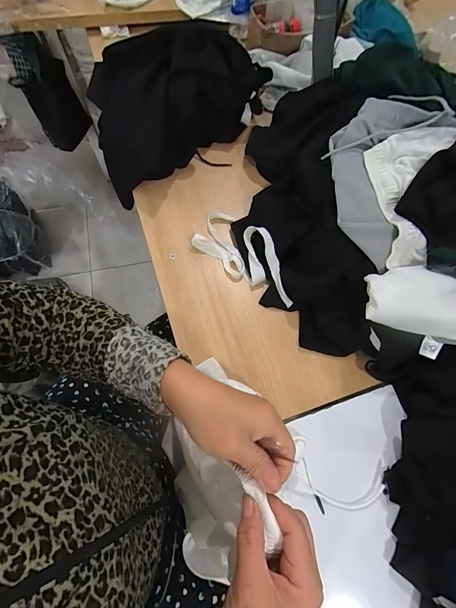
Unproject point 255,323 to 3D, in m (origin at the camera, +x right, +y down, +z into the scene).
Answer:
(0.050, 0.036, 0.541)

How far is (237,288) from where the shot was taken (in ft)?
1.85

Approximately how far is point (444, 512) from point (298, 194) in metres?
0.54

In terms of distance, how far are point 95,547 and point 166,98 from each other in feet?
2.30

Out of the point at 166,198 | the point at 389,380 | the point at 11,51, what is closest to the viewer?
the point at 389,380

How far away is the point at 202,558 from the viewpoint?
1.297 feet

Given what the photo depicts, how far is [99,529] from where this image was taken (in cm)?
23.3

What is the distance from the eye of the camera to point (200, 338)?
0.52 meters

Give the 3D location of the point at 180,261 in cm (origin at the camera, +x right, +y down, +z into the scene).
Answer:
(-9.1, -8.1, 57.9)

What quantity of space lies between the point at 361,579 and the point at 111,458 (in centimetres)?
38.7

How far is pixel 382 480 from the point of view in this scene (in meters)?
0.44

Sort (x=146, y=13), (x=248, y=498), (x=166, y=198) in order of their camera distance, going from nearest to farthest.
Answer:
(x=248, y=498) < (x=166, y=198) < (x=146, y=13)

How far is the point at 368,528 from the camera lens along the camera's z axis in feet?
1.38

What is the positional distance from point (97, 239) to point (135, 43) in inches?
37.05

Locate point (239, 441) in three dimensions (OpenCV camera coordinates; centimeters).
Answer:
(0.9, 10.9, 23.8)

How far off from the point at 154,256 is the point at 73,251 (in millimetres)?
1024

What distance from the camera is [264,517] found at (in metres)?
0.24

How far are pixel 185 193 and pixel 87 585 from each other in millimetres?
608

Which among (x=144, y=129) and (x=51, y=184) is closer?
(x=144, y=129)

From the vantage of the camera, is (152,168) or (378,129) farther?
(152,168)

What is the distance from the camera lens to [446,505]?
1.217 ft

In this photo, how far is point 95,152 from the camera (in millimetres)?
1433

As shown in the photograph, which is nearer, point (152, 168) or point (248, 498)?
point (248, 498)
